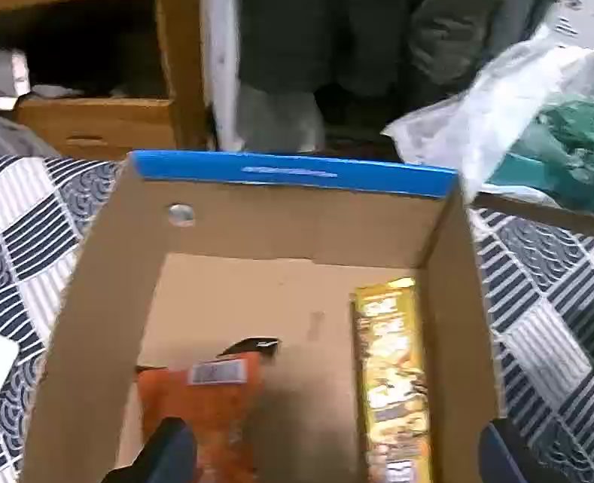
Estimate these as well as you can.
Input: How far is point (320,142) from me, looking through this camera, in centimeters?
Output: 85.6
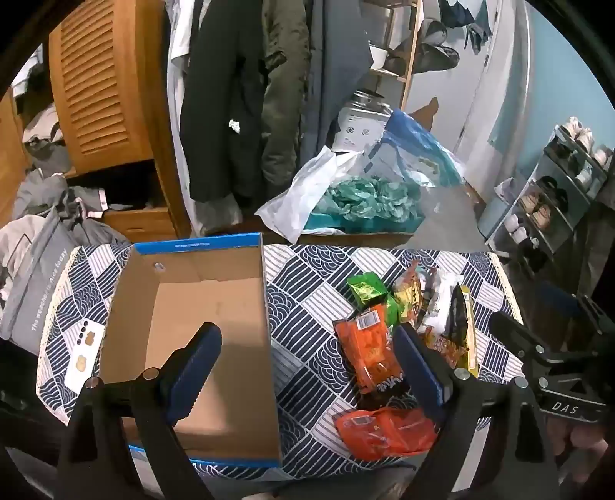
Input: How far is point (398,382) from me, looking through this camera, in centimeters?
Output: 25.8
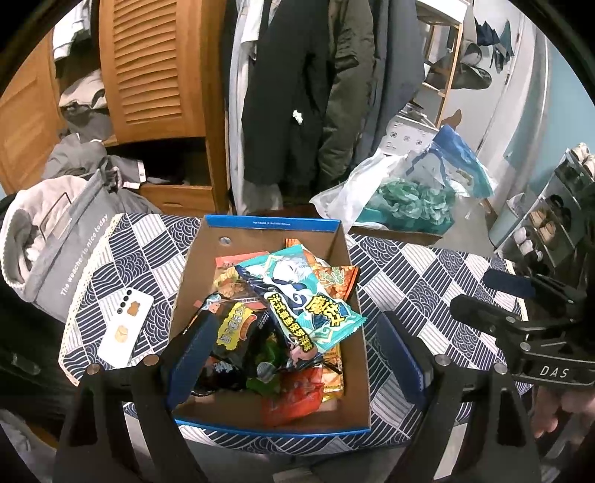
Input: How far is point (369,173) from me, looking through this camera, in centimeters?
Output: 56.3
